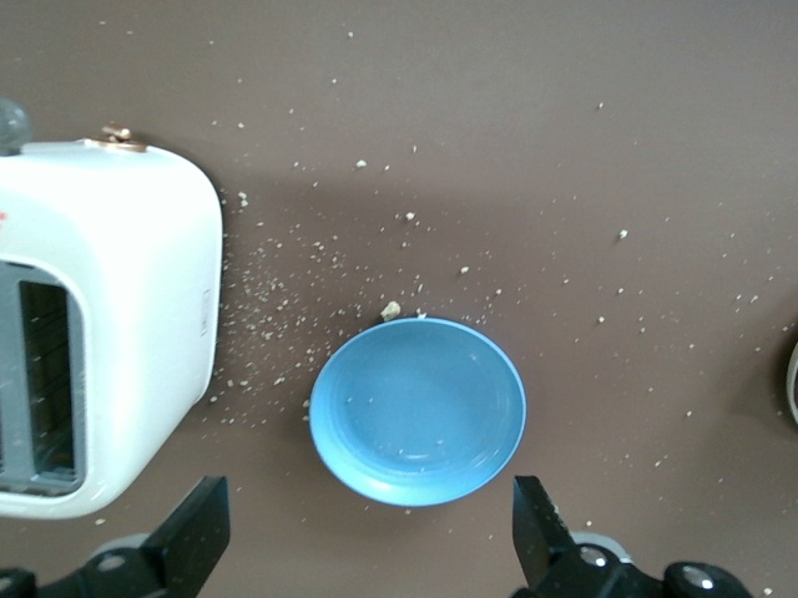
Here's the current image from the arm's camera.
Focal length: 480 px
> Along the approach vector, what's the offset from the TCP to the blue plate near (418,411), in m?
0.29 m.
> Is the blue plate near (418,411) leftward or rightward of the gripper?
Right.
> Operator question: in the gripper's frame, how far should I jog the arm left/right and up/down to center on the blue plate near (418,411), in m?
0.02 m right, 0.07 m down.
